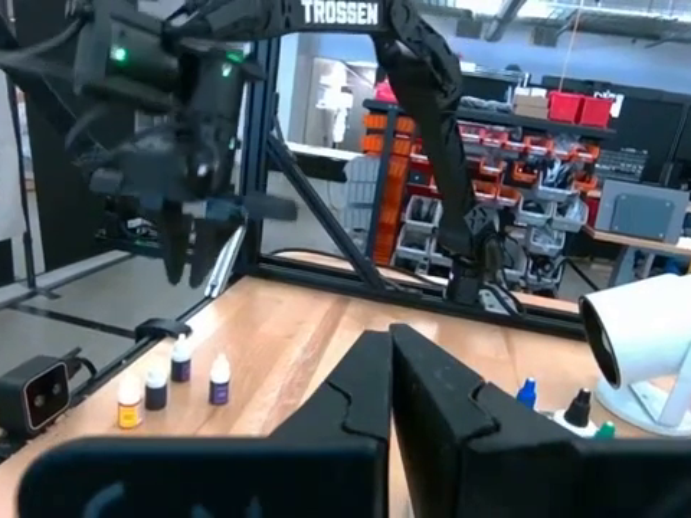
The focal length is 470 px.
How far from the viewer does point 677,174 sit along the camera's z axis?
349.4cm

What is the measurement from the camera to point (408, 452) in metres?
0.086

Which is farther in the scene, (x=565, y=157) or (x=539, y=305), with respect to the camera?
(x=565, y=157)

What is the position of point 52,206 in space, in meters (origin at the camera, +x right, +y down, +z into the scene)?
(-1.508, -0.270, 2.381)

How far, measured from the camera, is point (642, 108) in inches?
138.78

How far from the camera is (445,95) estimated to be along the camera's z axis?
0.552 m

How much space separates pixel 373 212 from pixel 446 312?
1.940 meters

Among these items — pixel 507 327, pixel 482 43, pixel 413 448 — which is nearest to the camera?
pixel 413 448

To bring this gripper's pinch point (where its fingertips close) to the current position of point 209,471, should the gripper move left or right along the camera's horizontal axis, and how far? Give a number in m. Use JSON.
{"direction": "left", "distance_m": 0.020}

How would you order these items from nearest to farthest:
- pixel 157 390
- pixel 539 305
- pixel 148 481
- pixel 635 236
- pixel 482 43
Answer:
pixel 148 481 < pixel 157 390 < pixel 539 305 < pixel 635 236 < pixel 482 43

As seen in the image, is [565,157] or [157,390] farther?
[565,157]

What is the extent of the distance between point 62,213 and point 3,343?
0.869 metres

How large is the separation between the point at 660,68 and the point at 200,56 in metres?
4.487

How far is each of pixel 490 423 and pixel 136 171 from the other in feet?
1.204

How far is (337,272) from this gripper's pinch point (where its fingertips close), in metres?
0.679

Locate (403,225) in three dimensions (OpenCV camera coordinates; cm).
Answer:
(30.3, -17.6, 244.0)

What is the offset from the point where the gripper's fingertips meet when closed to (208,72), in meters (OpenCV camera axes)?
(-0.124, -0.173, 0.275)

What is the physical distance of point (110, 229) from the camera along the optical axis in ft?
2.619

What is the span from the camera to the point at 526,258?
7.276 feet

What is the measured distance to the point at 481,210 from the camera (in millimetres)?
692

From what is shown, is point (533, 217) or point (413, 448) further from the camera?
point (533, 217)

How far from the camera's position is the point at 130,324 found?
2106mm

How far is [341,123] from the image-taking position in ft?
13.766

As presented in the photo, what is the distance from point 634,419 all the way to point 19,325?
224.5cm

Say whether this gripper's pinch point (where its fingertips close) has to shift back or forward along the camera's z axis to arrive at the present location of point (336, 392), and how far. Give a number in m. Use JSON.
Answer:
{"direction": "back", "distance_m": 0.038}

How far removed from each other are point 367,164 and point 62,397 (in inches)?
93.15

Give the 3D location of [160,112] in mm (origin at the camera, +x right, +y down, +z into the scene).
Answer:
(-149, -117, 373)
